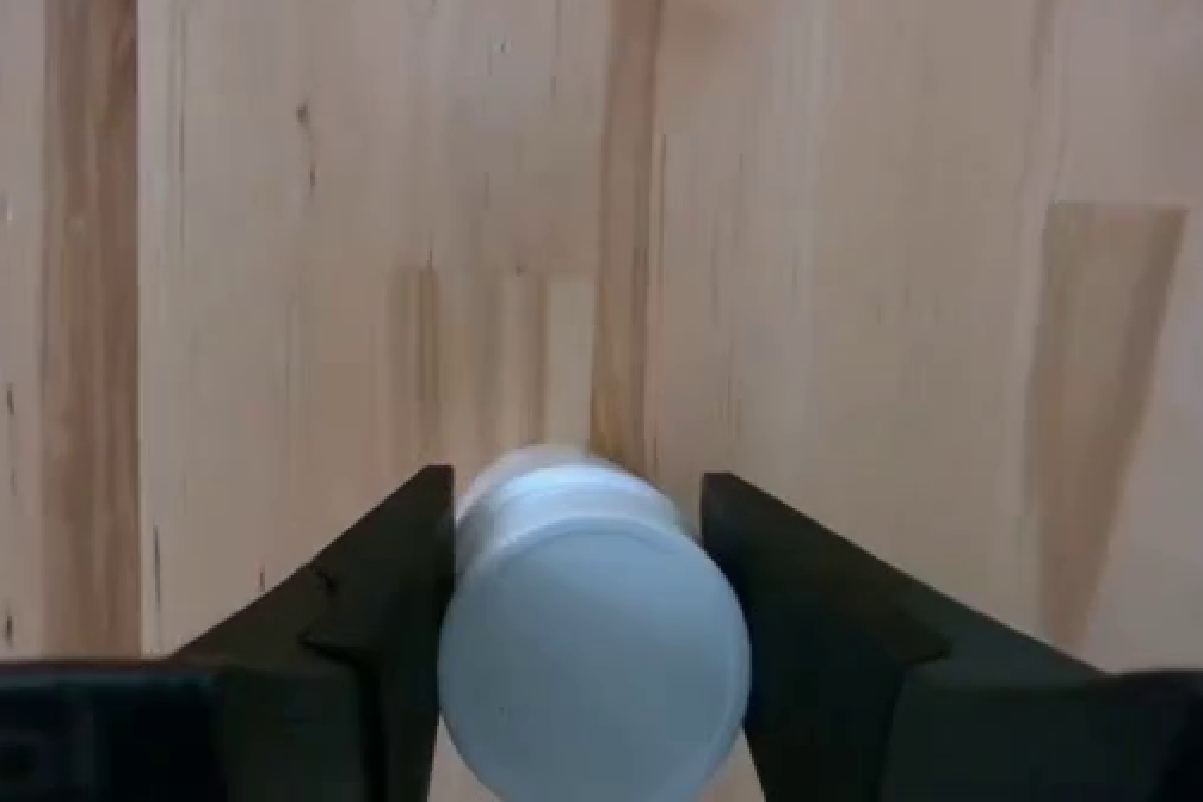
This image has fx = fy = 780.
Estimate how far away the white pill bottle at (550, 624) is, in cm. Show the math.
Actual span ~ 3.3 cm
Opposite edges: (445, 624), (743, 624)
Span in the image = 743 - 445 = 298 px
Distance = focal length * actual span / span in the image = 780 * 3.3 / 298 = 8.6 cm
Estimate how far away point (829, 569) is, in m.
0.076
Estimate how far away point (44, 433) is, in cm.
16.1
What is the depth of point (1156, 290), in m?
0.185
